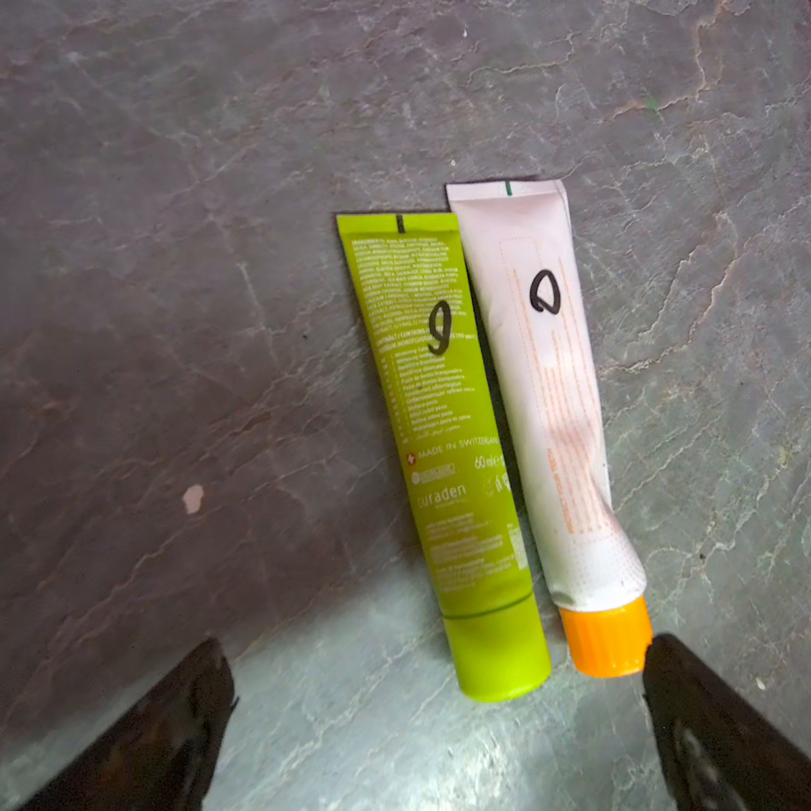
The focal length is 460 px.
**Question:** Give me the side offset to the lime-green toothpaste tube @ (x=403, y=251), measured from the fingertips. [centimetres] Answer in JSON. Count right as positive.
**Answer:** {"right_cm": -1.2}

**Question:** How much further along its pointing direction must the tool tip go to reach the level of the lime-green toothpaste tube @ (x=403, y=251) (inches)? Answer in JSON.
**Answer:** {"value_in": 4.2}

